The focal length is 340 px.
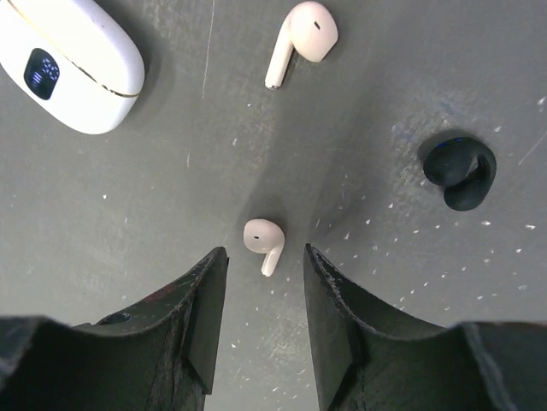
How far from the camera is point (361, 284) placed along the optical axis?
6.29 inches

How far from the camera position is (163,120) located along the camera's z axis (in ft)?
0.469

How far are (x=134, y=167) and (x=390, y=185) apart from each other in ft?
0.377

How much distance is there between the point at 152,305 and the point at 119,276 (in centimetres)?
12.6

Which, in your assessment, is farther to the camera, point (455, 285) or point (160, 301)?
point (455, 285)

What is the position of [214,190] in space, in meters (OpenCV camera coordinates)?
(-0.027, -0.008, 0.154)

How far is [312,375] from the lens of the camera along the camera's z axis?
19.7 cm

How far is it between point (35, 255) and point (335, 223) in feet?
0.598

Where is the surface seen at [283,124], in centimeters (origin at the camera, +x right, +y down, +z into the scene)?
(0.4, -3.3, 13.3)

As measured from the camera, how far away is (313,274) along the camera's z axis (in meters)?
0.114

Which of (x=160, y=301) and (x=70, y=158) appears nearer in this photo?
(x=160, y=301)

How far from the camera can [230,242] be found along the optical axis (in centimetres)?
16.5

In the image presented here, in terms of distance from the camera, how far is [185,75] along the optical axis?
0.434ft

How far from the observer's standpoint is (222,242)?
0.545ft

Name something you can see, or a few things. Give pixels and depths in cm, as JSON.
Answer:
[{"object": "black earbud", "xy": [460, 173], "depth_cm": 11.4}, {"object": "closed white case", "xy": [73, 64], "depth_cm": 11.6}, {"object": "pale pink earbud", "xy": [264, 245], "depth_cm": 14.7}]

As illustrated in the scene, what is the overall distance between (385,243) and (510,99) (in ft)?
0.230

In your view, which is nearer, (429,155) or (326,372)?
(326,372)

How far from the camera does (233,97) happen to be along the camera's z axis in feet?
0.434
